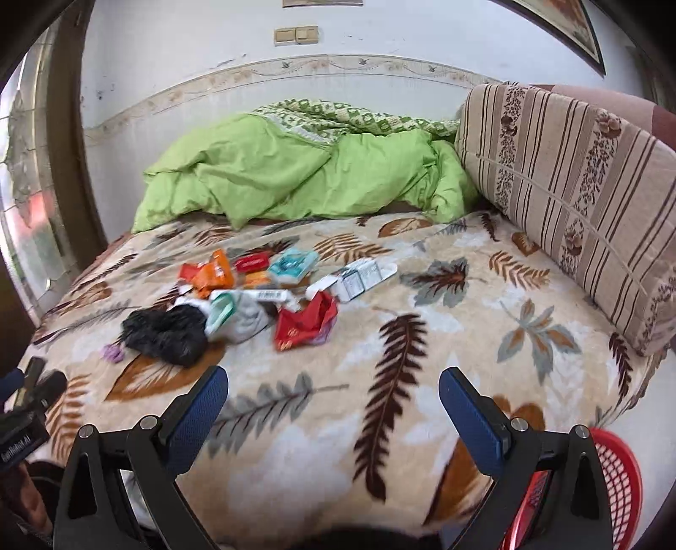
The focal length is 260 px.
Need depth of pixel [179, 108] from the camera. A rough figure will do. About 712 mm.
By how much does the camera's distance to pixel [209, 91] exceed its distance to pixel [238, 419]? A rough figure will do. Roughly 488 mm.
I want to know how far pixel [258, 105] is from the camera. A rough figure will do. Estimated at 772 mm.
